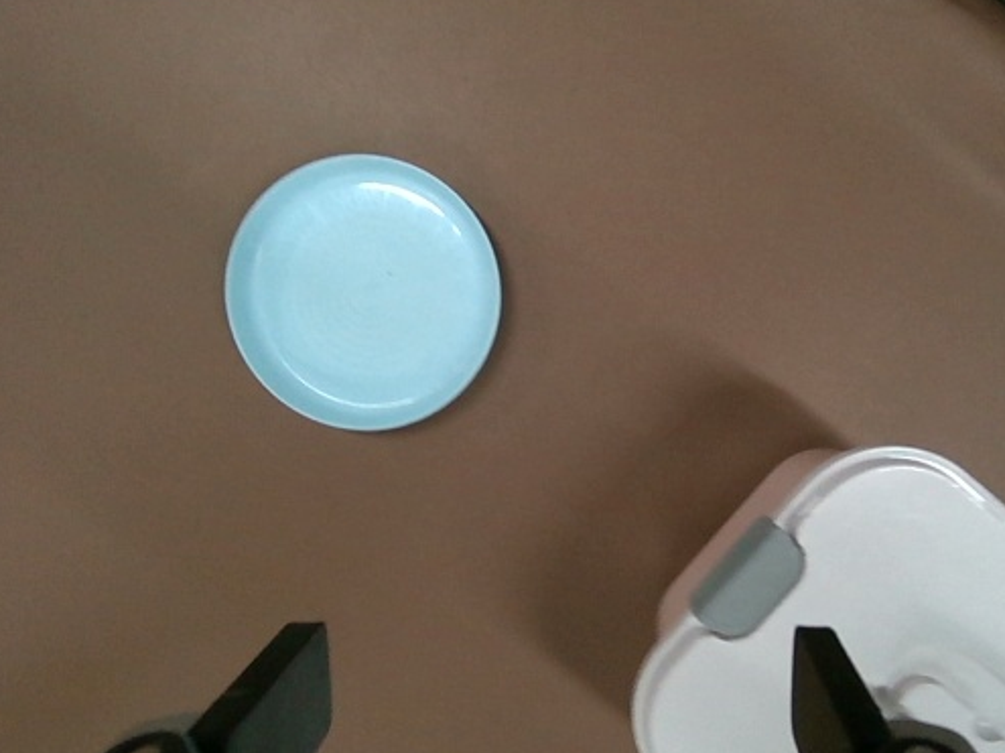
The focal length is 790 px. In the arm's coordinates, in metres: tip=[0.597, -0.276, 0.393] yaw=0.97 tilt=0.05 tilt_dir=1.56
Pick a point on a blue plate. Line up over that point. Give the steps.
Blue plate: at (362, 281)
Going straight down, the gripper lands at: (572, 426)
Offset right in the image: about -0.143 m
Offset up in the image: about 0.106 m
Image right, in the arm's axes = (cos(yaw), sin(yaw)) = (cos(0.97), sin(0.97)) = (0.565, 0.825)
Image up, in the arm's axes = (-sin(yaw), cos(yaw)) = (-0.825, 0.565)
Move = offset right * image right + offset up * image up = -0.143 * (0.565, 0.825) + 0.106 * (-0.825, 0.565) = (-0.168, -0.058) m
Goal = tip + move = (0.597, -0.276) + (-0.168, -0.058) = (0.429, -0.334) m
Distance to move = sqrt((-0.168)^2 + (-0.058)^2) = 0.178 m
Lined up before moving (within 0.02 m)? 0.178 >= 0.02, so no
